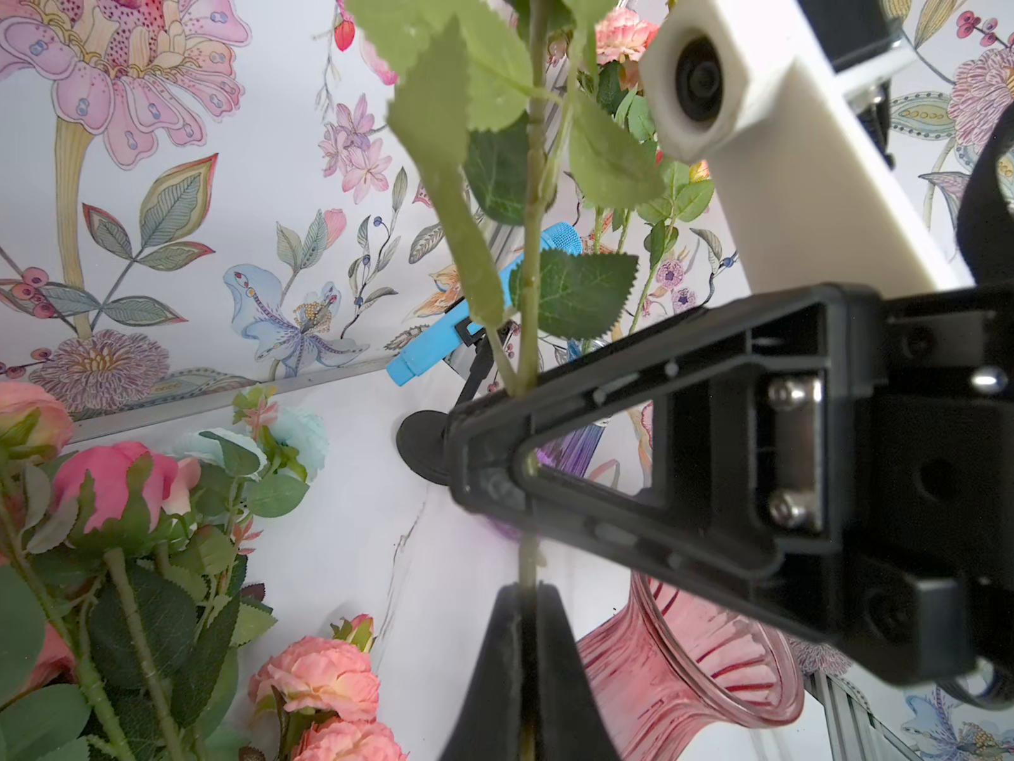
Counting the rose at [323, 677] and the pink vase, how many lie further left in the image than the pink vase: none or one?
one

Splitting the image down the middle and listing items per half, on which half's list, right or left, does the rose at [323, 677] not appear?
right

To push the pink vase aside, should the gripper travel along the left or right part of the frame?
right

